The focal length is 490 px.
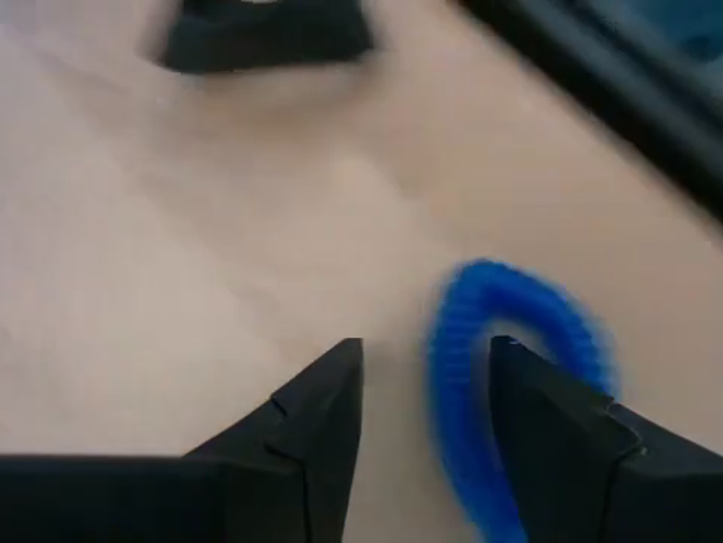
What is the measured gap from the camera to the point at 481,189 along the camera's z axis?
0.11m

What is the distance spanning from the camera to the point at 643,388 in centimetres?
9.8

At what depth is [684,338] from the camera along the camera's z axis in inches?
3.87

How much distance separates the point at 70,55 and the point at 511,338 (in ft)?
0.43

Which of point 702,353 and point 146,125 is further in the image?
point 146,125

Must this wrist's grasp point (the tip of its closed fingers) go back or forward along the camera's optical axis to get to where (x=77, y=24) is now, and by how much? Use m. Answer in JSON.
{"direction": "forward", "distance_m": 0.021}

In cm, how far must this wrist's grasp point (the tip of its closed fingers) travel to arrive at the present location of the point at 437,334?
1.0

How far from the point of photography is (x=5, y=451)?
0.11 m

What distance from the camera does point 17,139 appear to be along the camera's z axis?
12.6 cm

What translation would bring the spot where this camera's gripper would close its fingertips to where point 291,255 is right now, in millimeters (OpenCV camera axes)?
(-30, -24, 3)

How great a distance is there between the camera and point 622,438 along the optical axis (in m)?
0.06

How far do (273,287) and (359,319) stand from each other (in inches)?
0.82

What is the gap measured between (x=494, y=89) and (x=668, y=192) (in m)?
0.04

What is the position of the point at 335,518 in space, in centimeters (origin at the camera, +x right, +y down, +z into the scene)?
(-0.4, 3.9, 7.7)

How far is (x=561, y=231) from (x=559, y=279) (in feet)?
0.04

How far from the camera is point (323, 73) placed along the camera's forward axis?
119 mm

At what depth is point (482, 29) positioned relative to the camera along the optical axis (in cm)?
11.7

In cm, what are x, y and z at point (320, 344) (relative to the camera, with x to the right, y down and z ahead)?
(-0.9, 1.6, 10.7)

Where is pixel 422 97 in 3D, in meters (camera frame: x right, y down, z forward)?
(0.014, -0.041, 0.115)

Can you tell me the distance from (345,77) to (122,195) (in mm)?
61

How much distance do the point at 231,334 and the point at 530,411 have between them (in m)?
0.07

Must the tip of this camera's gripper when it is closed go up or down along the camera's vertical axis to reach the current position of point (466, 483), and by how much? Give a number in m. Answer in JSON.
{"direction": "down", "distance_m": 0.022}

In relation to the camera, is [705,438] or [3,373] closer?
[705,438]

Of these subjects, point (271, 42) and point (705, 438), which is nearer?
point (705, 438)

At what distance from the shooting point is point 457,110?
11.3 cm
